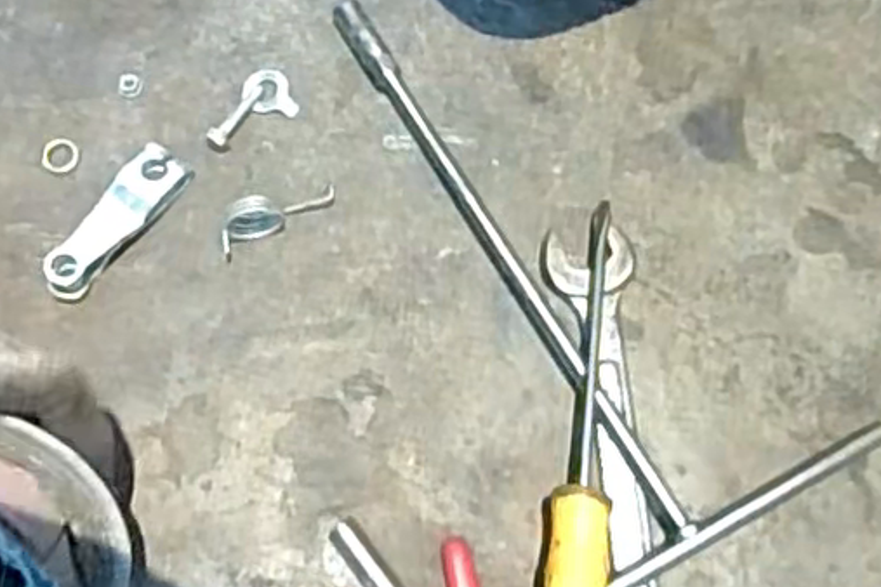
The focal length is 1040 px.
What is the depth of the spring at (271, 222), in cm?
49.3
